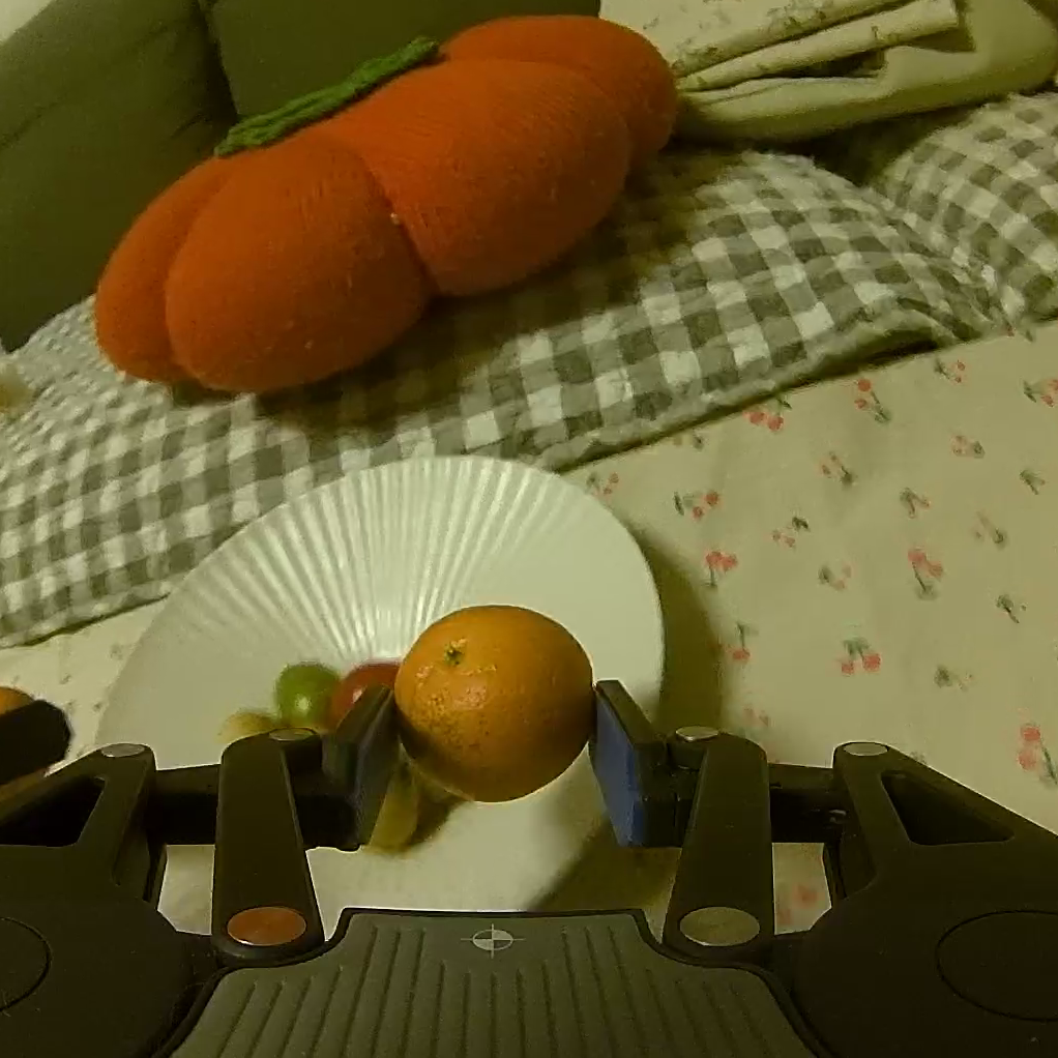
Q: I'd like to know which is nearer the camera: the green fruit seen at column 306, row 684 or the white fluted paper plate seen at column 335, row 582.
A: the green fruit
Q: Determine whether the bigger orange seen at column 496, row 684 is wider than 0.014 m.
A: yes
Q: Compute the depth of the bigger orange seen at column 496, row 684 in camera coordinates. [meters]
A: around 0.123 m
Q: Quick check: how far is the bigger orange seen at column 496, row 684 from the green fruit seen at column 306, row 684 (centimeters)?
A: around 15.3 cm
